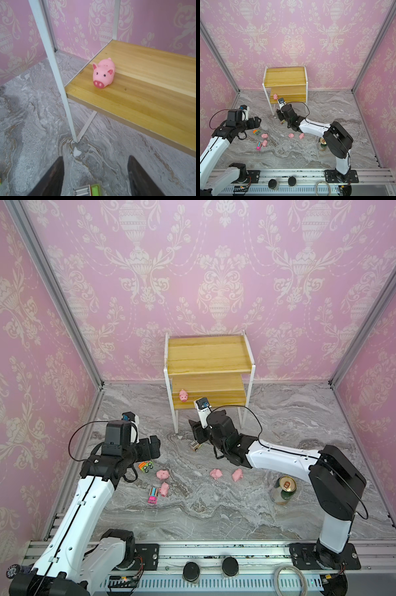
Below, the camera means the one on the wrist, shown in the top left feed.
<question>Before approaching the small pink plastic pig at (x=103, y=73), how far must I move horizontally and vertically to be lined up?
1: 1.2 cm to the right, 4.6 cm up 2: 1.2 cm to the right, 4.6 cm down</question>
<answer>1</answer>
<question>What would it take, sideways and vertically, for the arm to point at the small white-framed two-tier rack at (x=159, y=97)?
1: 9.1 cm to the right, 1.8 cm up 2: 9.1 cm to the left, 1.8 cm up</question>
<answer>1</answer>
<question>What's the remaining forward stroke to the small pink plastic pig at (x=103, y=73)?
1: 18.9 cm 2: 9.3 cm</question>
<answer>2</answer>
<question>Report the distance the small white-framed two-tier rack at (x=159, y=97) lies ahead of the fingertips along the gripper's heading.
1: 26.6 cm 2: 14.7 cm 3: 8.1 cm</question>
<answer>3</answer>
